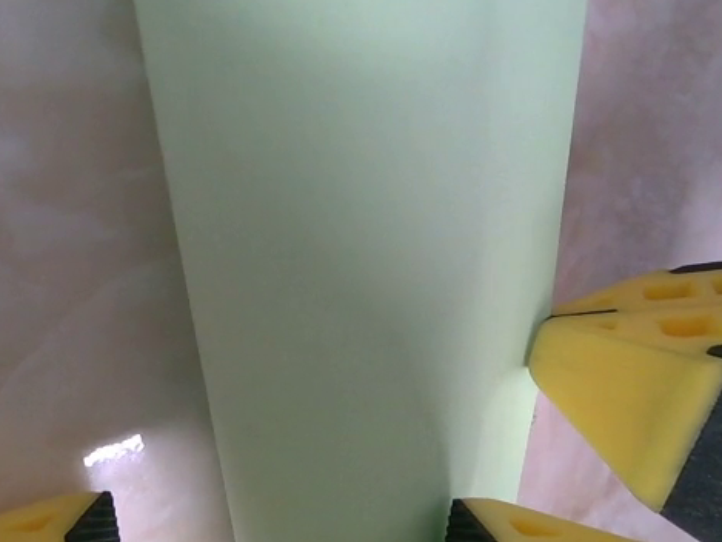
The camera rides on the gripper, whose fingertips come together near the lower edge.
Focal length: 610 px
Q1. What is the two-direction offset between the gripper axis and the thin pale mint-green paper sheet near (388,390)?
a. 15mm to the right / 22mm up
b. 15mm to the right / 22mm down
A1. a. 15mm to the right / 22mm up

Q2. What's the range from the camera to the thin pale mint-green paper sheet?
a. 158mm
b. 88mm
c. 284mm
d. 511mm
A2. b. 88mm

